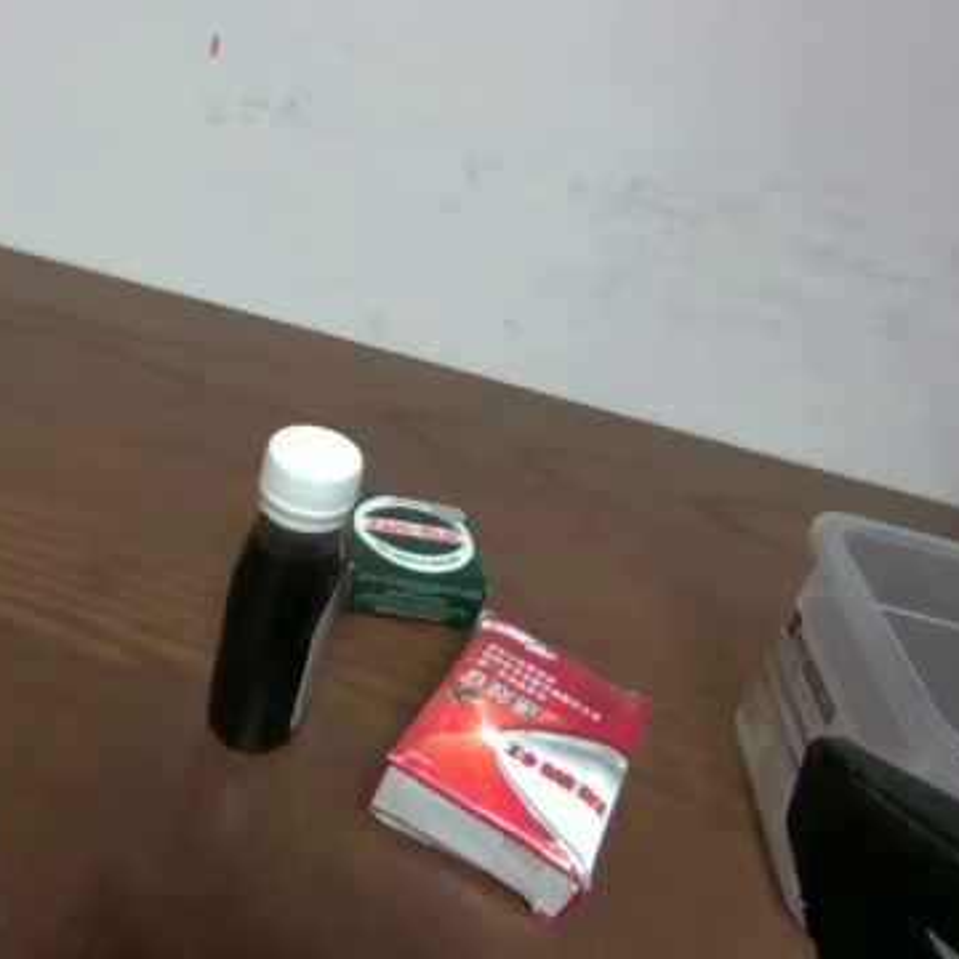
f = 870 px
<question>Would swinging the camera left bring the bottle at 286,582 closer to the middle of the image?</question>
<answer>yes</answer>
<question>Does dragging the container at 955,648 leftward take it away from the middle of the image?</question>
<answer>no</answer>
<question>Would nudging the camera rightward bring the container at 955,648 closer to the middle of the view?</question>
<answer>yes</answer>
